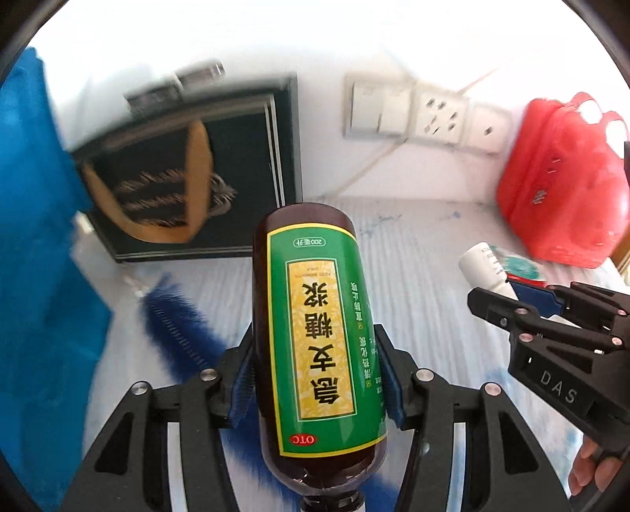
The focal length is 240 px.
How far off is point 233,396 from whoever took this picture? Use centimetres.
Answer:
6.6
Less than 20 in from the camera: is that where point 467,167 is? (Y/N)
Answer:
Y
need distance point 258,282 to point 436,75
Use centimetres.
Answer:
39.3
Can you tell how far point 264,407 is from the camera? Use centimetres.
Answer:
7.3
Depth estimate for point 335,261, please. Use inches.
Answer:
3.5
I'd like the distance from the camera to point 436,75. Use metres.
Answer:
0.244
